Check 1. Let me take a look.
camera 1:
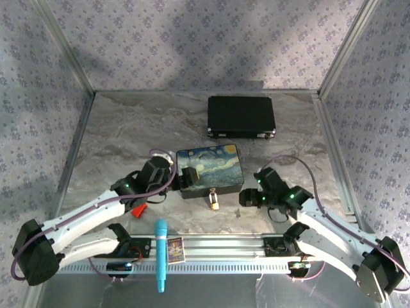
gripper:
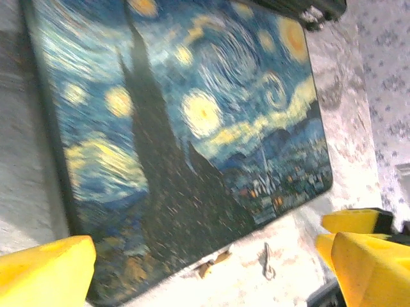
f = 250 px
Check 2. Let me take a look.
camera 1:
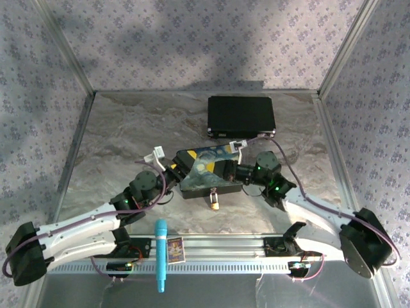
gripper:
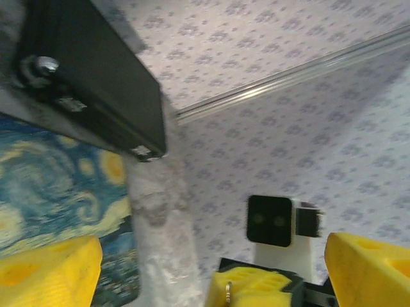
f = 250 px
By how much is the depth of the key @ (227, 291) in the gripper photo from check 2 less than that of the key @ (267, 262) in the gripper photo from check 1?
17.8 centimeters
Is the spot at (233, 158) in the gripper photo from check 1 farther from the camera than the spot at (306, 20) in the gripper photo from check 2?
no
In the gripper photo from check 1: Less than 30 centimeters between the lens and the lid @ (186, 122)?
yes
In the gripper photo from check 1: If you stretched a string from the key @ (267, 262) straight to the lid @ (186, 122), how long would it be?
approx. 23.5 centimeters
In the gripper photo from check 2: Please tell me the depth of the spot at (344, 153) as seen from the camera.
approx. 72.6 centimeters
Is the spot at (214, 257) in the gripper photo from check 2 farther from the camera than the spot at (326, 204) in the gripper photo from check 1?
yes
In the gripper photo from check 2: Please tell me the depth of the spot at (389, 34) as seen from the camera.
approx. 76.5 centimeters
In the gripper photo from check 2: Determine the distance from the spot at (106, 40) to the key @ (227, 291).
approx. 43.9 centimeters
